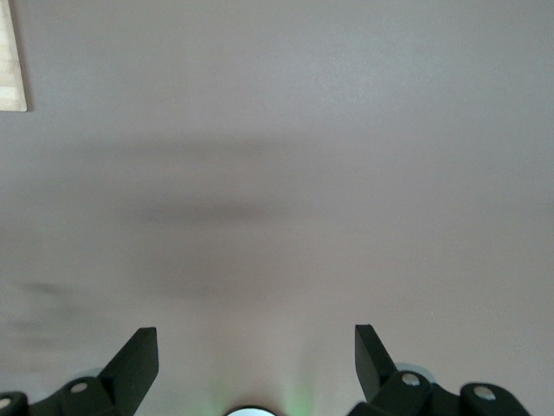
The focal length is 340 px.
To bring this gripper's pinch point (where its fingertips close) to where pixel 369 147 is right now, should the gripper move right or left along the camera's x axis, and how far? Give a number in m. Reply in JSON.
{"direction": "right", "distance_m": 0.154}

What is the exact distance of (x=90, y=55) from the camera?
1.659 feet

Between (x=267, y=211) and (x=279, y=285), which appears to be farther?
(x=279, y=285)

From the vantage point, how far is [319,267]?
0.597 metres

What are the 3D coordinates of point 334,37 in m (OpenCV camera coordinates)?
(0.081, -0.252, 0.489)

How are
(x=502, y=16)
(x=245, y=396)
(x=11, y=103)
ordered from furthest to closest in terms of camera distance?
(x=245, y=396) > (x=11, y=103) > (x=502, y=16)

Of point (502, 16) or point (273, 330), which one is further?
point (273, 330)

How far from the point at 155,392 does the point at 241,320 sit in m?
0.258

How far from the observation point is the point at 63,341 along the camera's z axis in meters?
0.659

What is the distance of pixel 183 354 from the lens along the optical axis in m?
0.660

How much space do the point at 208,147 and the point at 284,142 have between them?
0.404ft

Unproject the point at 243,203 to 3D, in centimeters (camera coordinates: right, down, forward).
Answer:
(-6.0, -1.0, 56.7)

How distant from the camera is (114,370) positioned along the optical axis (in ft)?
0.376

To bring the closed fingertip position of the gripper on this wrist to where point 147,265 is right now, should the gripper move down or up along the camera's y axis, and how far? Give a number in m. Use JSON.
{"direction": "down", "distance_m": 0.042}

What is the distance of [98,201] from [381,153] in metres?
0.483

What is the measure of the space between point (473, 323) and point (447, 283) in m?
0.103

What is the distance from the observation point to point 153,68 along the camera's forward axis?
0.509 meters

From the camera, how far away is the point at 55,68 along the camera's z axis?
1.681 feet

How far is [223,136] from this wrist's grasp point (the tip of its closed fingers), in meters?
0.419

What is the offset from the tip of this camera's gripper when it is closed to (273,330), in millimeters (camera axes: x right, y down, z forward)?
(1, 172, 474)

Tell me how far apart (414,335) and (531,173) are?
348mm

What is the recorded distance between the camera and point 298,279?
1.986 feet

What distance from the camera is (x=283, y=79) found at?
508 millimetres

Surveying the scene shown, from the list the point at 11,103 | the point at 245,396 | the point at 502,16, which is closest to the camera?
the point at 502,16

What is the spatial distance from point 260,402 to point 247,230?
0.381 m

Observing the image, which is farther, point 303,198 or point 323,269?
point 323,269

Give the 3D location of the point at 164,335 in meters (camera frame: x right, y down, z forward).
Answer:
(-0.224, 0.246, 0.648)
